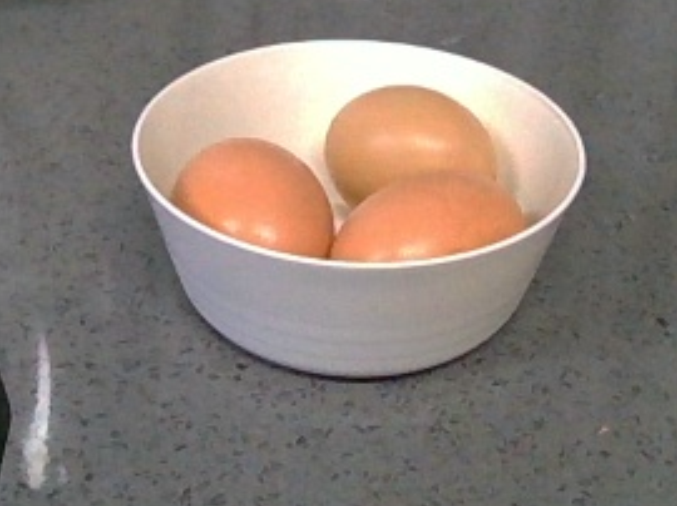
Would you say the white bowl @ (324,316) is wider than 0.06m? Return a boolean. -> True
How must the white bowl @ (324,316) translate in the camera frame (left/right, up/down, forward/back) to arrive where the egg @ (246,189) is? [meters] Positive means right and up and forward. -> -0.020, 0.029, 0.023
